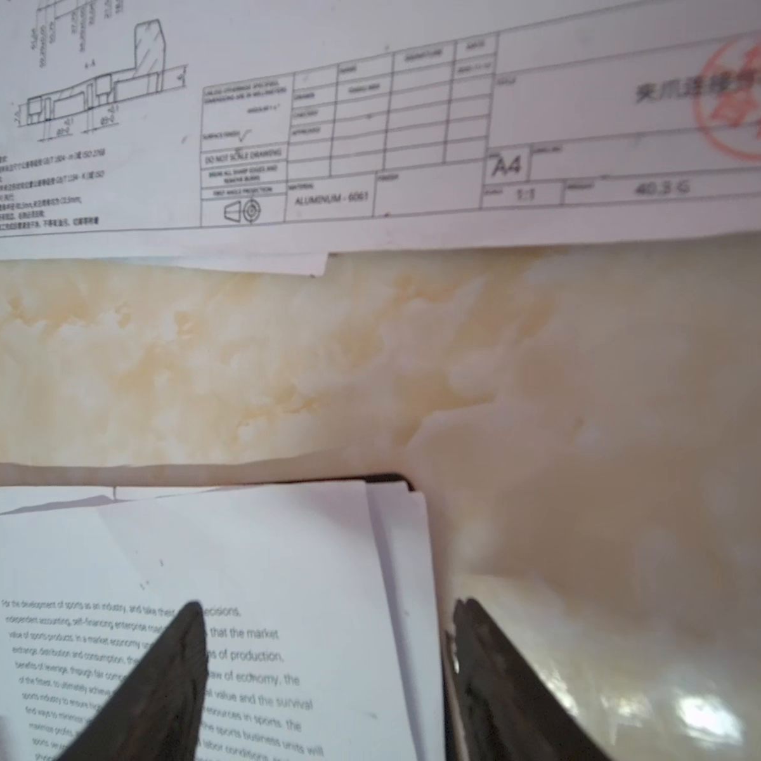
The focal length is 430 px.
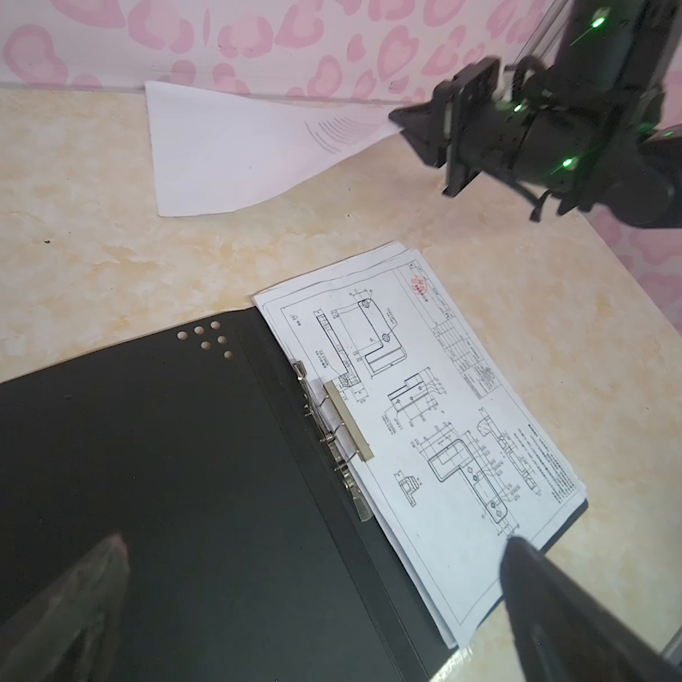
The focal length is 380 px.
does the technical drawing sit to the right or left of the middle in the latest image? right
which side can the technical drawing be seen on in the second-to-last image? left
